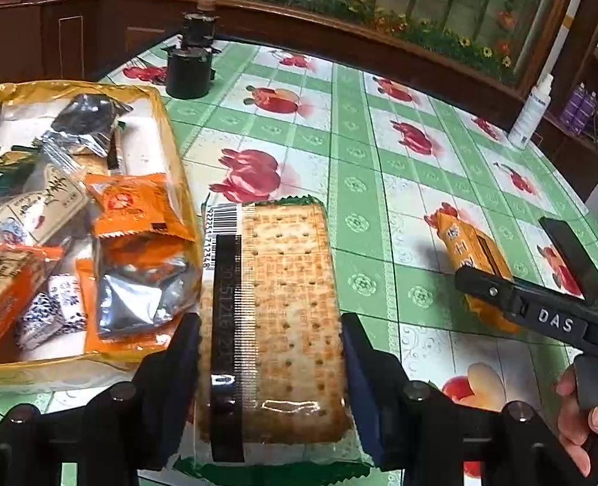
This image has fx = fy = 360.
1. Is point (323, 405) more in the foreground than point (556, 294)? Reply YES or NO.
YES
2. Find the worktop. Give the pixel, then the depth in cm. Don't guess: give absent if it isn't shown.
(389, 162), 41.7 cm
